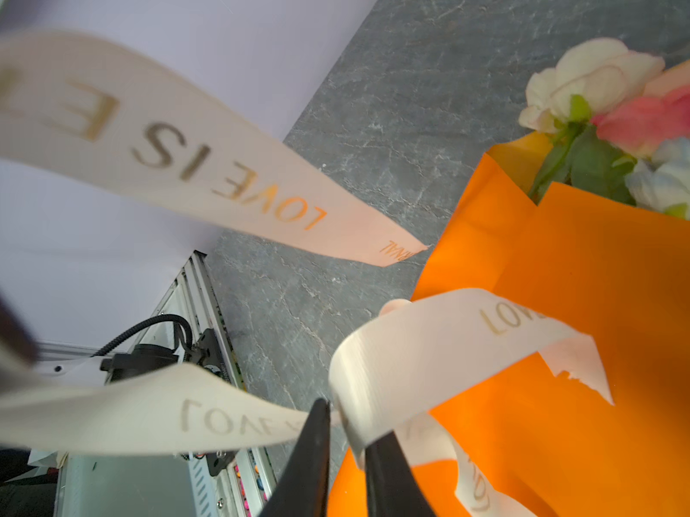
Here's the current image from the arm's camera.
The 3D distance between the spot at (632, 215) and the spot at (419, 79) comes to 0.319m.
From the lens, the spot at (562, 289) is about 0.188m away.
From the camera's viewpoint, the closer of the spot at (595, 49) and the spot at (48, 442) is the spot at (48, 442).
The direct distance between the spot at (510, 87) and the spot at (635, 24) works out to 0.102m.
The distance separating the spot at (562, 289) and the spot at (595, 49) is roughly 0.177m.
Measured from the camera, the spot at (419, 79) is 0.399m away.
Judging by eye, the spot at (635, 24) is 0.255m from the camera.
The spot at (632, 215) has a depth from the camera of 0.170m.
